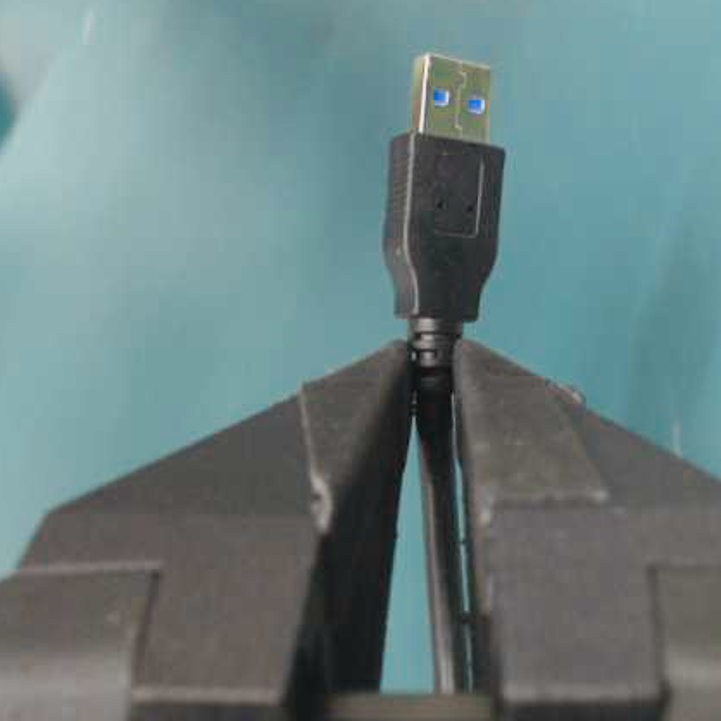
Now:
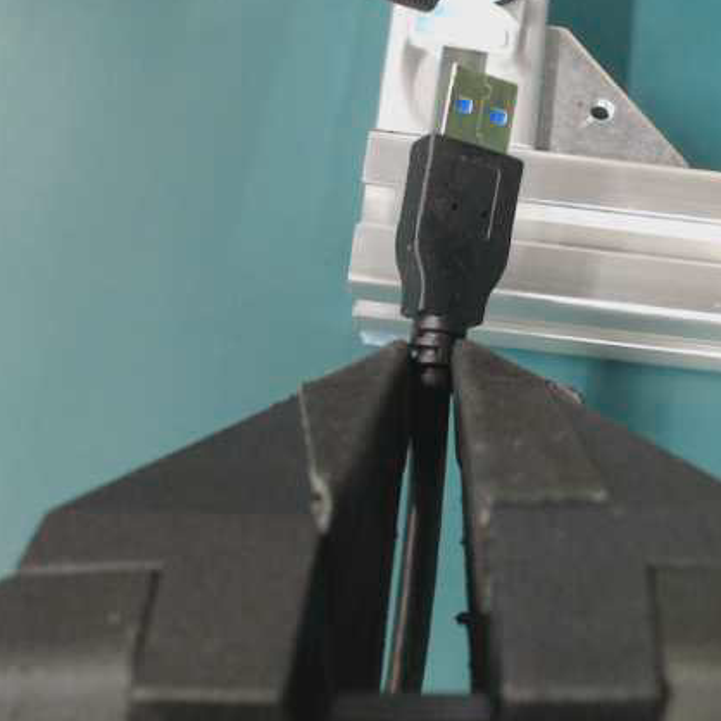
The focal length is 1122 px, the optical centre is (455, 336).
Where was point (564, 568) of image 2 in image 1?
on the gripper
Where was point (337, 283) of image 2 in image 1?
out of view
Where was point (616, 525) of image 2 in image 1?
on the gripper
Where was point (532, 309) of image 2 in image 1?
out of view
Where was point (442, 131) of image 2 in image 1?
moved
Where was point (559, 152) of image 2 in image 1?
out of view
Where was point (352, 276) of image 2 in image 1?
out of view
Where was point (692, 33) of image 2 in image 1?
out of view
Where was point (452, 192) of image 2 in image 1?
moved
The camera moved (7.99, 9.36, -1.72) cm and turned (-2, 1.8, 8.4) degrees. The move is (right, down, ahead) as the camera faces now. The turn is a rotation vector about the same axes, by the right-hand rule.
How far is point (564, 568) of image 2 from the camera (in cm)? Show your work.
In image 1: it moves with the camera, so can't triangulate
Depth by eye ≈ 7.4 cm
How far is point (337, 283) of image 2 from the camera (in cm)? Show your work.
In image 1: out of view, so can't triangulate
Depth by eye ≈ 22.3 cm
